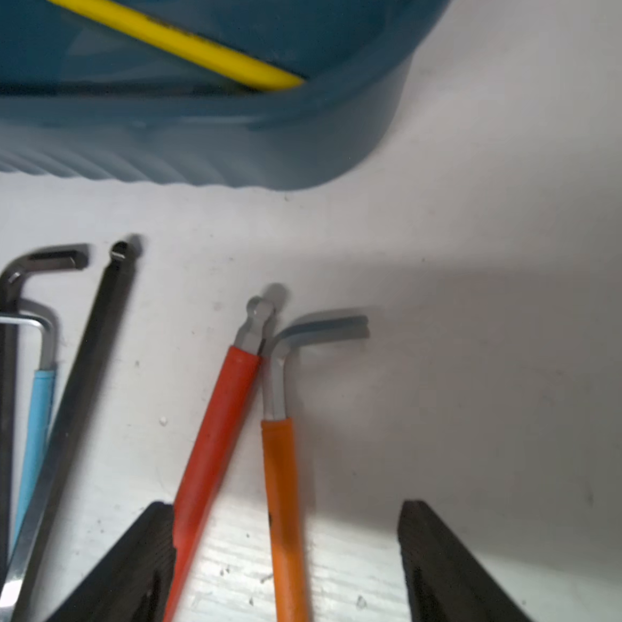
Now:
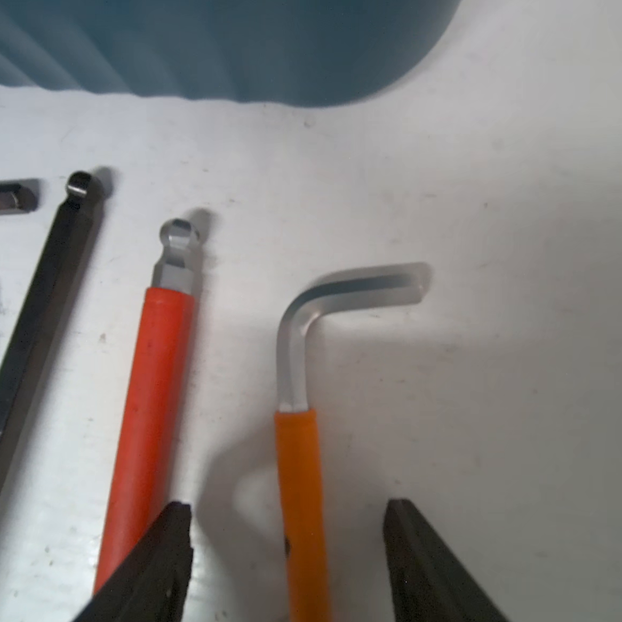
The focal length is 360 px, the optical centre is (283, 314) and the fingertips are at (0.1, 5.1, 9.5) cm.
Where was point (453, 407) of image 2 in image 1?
[395, 416]
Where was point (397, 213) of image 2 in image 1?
[355, 267]
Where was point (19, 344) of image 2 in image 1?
[79, 371]
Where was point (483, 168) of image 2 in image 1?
[418, 236]
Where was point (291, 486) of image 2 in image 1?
[274, 475]
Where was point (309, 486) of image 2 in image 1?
[289, 474]
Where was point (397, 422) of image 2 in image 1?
[354, 427]
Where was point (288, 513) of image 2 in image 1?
[271, 495]
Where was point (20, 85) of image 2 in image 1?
[71, 176]
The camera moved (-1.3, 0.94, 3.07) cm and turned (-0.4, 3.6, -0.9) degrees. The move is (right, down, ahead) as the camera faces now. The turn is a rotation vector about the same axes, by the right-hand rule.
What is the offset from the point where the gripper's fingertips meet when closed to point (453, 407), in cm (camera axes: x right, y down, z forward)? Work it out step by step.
Same point in image 1: (395, 416)
Lens distortion: small
Without the rotation = (395, 416) rotated by (0.4, -3.6, 0.9) degrees = (369, 413)
Shift in x = 369 - 453 = -84 px
Pixels from centre = 369 - 283 = 86 px
Depth = (focal length * move right - pixels from centre * move ahead) / shift = (360 * (-1.3) - 86 * 3.07) / (-84) = (-468 - 264.02) / (-84) = -732.02 / (-84) = 8.7 cm
Right of the camera ≈ 4.1 cm
Down from the camera ≈ 2.1 cm
From the fingertips = (right, down, depth) - fingertips = (4.1, 2.1, 8.7) - (0.1, 5.1, 9.5) = (4.0, -3.0, -0.8) cm
Is that point where the fingertips would close? no
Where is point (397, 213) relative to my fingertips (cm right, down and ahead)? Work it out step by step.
Same point in image 1: (355, 267)
Lens distortion: small
Without the rotation = (355, 267) rotated by (0.4, -3.6, 0.9) degrees = (333, 266)
Shift in x = 333 - 397 = -64 px
Pixels from centre = 333 - 283 = 50 px
Depth = (focal length * move right - pixels from centre * move ahead) / shift = (360 * (-1.3) - 50 * 3.07) / (-64) = (-468 - 153.5) / (-64) = -621.5 / (-64) = 9.7 cm
Right of the camera = (x - centre x) * depth / focal length = (397 - 283) * 9.7 / 360 = 3.1 cm
Down from the camera = (y - centre y) * depth / focal length = (213 - 314) * 9.7 / 360 = -2.7 cm
From the fingertips = (right, down, depth) - fingertips = (3.1, -2.7, 9.7) - (0.1, 5.1, 9.5) = (3.0, -7.8, 0.2) cm
Is that point where the fingertips would close? no
